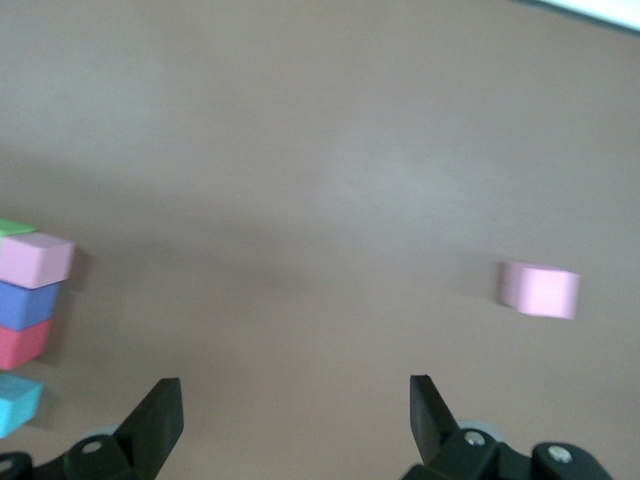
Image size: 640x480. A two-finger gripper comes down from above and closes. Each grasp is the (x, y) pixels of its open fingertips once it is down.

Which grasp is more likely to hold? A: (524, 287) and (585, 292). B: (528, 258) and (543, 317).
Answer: B

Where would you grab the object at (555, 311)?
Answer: [[531, 317], [536, 257]]

